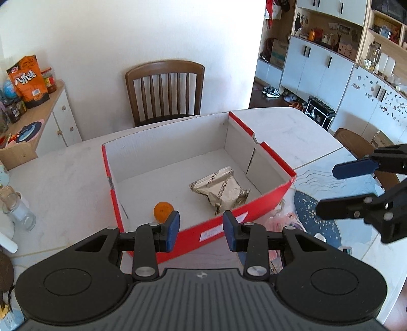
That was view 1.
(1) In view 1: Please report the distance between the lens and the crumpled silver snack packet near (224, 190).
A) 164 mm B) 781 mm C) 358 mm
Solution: C)
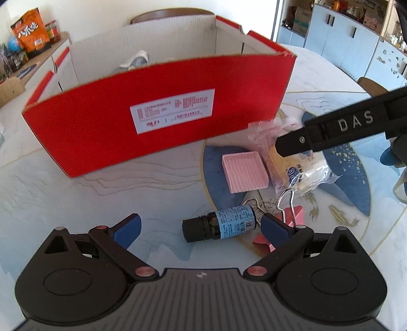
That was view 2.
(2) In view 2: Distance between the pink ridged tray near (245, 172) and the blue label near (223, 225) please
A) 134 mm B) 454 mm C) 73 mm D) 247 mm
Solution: C)
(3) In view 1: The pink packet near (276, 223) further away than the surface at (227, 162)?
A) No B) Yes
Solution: A)
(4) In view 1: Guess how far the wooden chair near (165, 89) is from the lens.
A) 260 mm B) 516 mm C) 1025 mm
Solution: C)
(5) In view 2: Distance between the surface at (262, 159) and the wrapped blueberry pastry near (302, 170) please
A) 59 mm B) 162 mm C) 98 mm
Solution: A)
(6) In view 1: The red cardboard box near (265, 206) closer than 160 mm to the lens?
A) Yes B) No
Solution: B)
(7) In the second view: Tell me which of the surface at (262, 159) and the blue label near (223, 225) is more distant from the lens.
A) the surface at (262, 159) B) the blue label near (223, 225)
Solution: A)
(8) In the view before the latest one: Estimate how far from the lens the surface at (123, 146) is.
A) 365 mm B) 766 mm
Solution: A)
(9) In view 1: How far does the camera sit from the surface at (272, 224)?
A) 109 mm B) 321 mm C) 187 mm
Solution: B)
